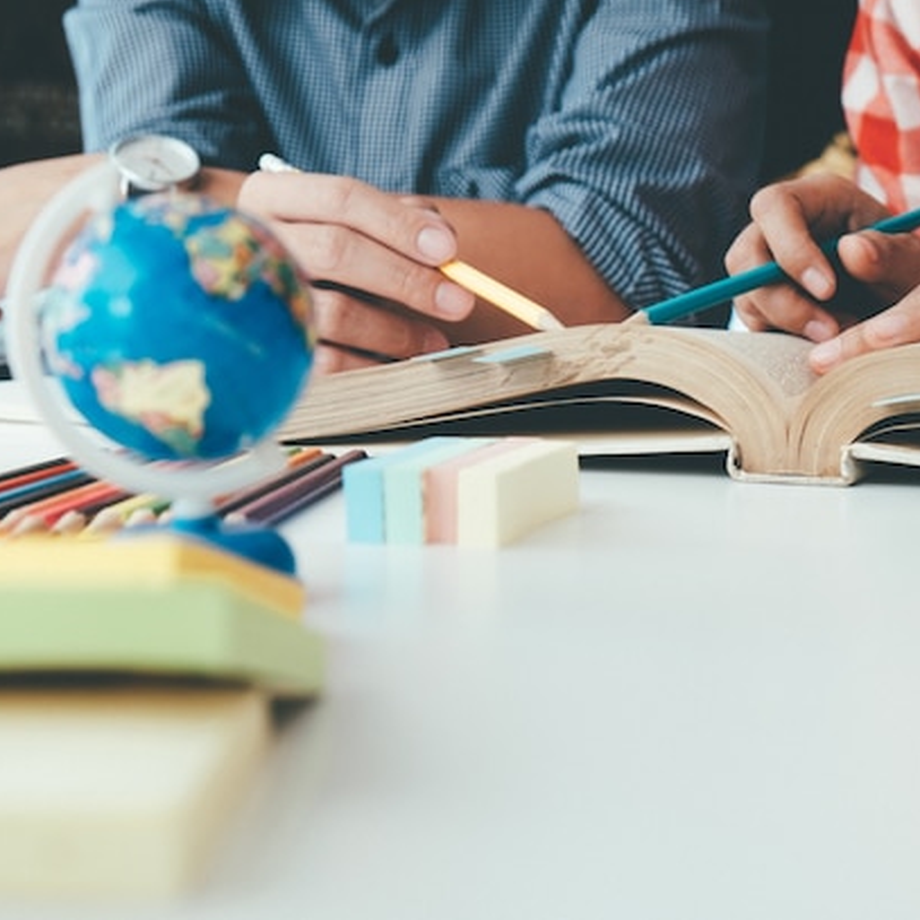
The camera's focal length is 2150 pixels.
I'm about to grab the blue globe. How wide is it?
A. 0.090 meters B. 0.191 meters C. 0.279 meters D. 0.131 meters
A. 0.090 meters
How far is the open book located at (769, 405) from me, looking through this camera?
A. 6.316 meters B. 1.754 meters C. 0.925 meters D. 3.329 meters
C. 0.925 meters
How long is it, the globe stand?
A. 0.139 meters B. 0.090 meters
A. 0.139 meters
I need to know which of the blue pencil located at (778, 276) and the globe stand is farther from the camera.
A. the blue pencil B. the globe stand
A. the blue pencil
